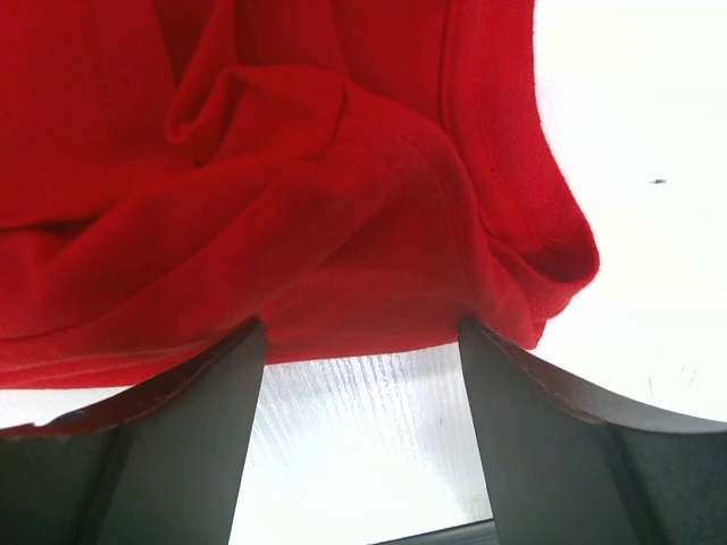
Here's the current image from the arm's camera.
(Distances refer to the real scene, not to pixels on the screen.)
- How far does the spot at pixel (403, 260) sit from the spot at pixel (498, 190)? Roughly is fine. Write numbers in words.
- Three centimetres.
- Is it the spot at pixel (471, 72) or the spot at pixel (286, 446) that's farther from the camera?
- The spot at pixel (286, 446).
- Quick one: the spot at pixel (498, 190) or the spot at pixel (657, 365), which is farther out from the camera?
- The spot at pixel (657, 365).
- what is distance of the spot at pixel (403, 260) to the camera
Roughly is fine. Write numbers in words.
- Twelve centimetres.
